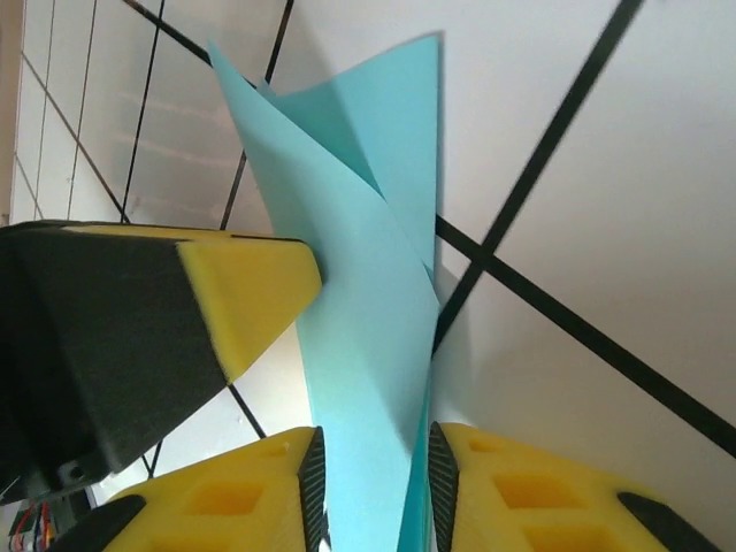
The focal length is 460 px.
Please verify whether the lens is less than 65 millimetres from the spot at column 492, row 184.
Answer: nope
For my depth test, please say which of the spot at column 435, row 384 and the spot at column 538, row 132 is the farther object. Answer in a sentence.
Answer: The more distant is the spot at column 435, row 384.
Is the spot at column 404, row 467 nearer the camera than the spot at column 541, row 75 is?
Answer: nope
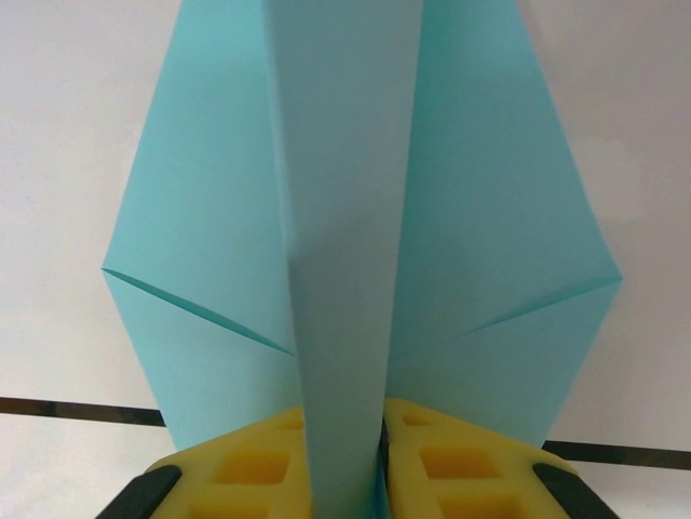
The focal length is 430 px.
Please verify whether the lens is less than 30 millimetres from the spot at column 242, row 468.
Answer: nope
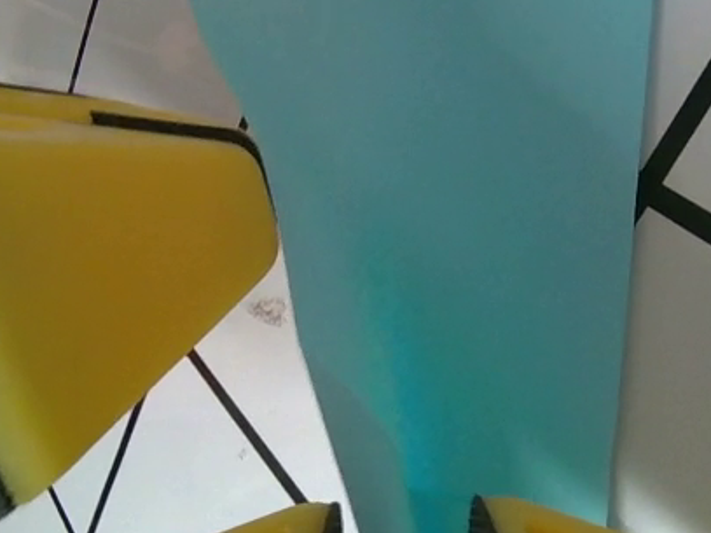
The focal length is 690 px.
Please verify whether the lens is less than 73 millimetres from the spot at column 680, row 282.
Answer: nope
